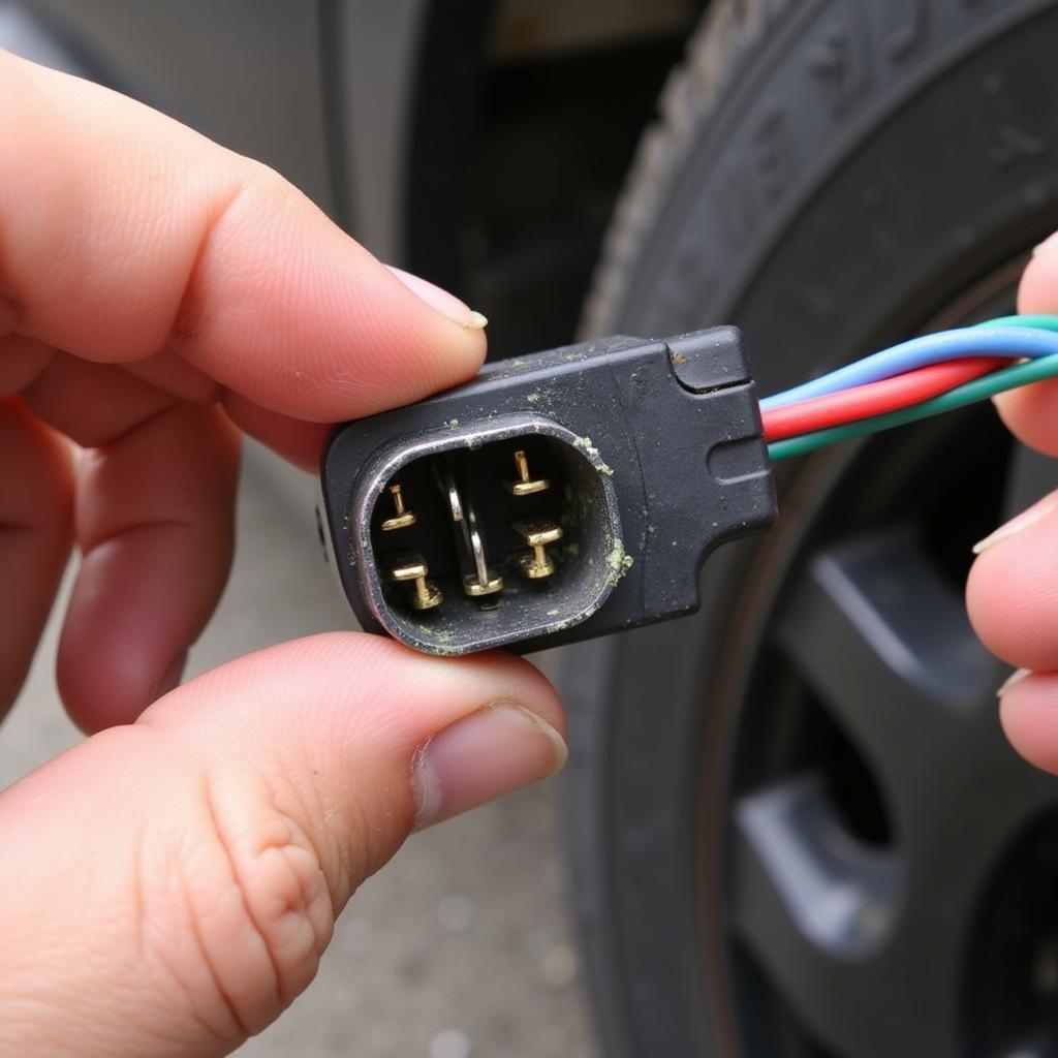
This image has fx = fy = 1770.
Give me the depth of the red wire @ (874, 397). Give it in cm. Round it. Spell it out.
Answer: Eighteen centimetres
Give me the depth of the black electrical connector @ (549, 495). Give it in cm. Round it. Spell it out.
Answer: Nineteen centimetres
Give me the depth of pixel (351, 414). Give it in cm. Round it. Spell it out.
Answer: Eighteen centimetres
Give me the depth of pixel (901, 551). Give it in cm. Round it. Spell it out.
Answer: Twenty-three centimetres
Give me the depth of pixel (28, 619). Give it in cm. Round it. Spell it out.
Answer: Twenty-three centimetres
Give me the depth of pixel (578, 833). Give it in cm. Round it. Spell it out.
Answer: Twenty-seven centimetres
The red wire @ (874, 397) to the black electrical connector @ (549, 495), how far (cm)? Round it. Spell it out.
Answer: Four centimetres
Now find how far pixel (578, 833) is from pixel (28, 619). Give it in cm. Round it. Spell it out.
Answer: Nine centimetres
